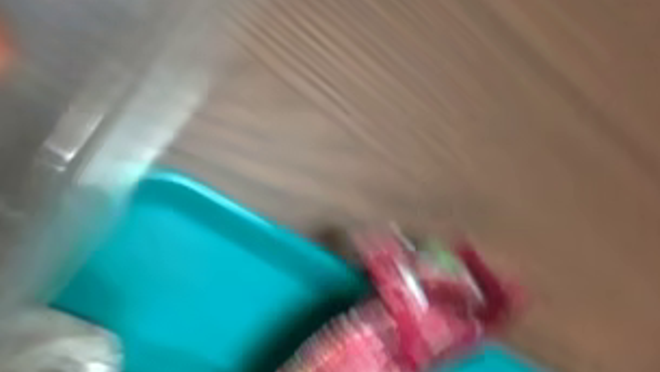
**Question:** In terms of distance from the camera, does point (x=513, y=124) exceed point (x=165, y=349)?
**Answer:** yes

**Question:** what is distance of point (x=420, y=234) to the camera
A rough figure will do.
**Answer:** 0.35 m

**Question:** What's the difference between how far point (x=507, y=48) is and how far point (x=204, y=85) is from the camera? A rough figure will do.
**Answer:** 0.06 m

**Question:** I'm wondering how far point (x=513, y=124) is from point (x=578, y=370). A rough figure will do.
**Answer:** 0.14 m

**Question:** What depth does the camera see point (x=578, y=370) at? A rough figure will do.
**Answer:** 0.39 m

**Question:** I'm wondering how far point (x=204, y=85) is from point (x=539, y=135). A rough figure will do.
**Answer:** 0.17 m

